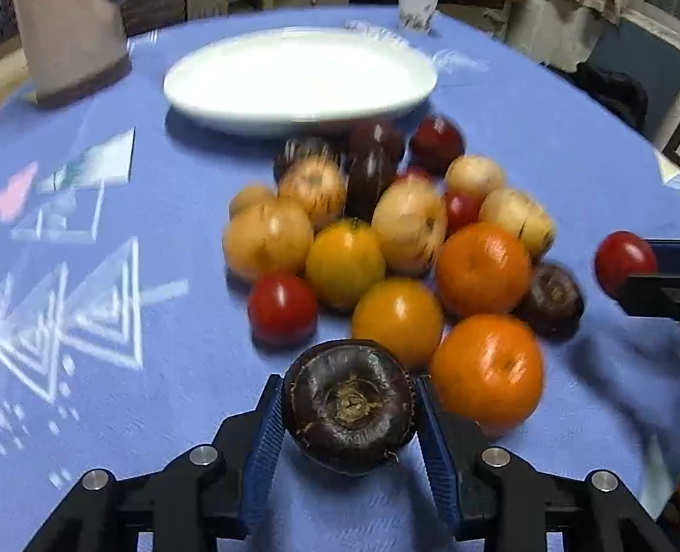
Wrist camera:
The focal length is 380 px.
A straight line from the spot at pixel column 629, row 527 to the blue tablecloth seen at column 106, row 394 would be 20 cm long.
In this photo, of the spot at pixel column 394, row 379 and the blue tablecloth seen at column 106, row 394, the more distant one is the blue tablecloth seen at column 106, row 394.
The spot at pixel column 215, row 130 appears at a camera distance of 29 cm.
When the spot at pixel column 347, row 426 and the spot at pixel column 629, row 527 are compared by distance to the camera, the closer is the spot at pixel column 629, row 527.
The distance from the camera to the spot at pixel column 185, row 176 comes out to 25 cm.
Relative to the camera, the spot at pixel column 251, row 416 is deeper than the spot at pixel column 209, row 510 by 3 cm.
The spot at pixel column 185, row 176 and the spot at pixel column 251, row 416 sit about 21 cm from each other.
